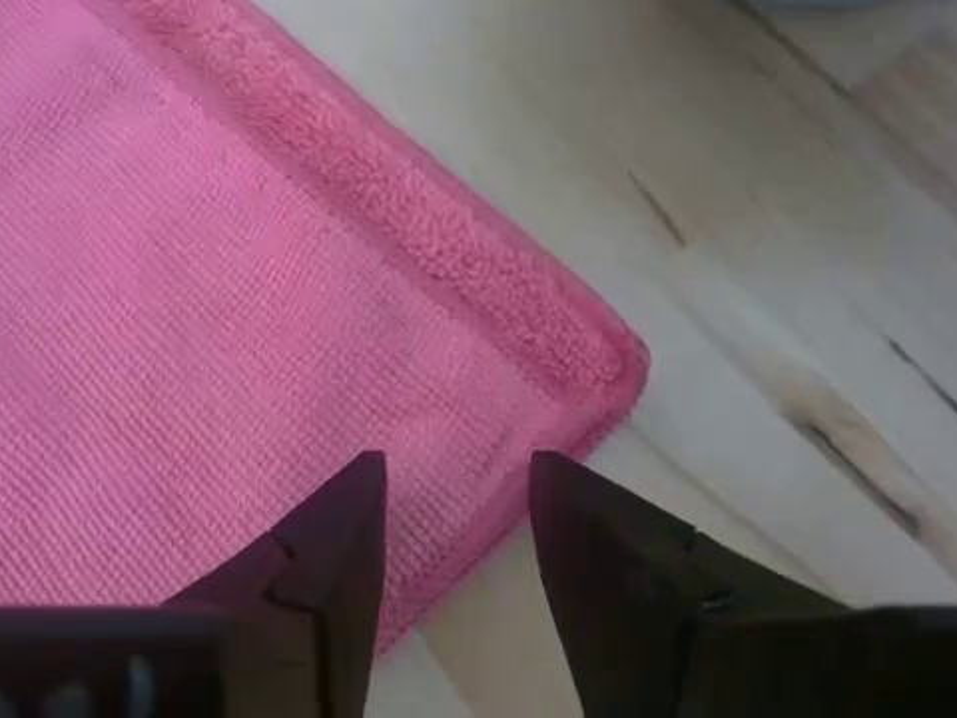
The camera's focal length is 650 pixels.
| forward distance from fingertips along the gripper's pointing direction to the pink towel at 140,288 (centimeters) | 3.6 |
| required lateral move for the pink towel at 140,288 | left |
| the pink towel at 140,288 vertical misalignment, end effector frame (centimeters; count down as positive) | -2.3 |
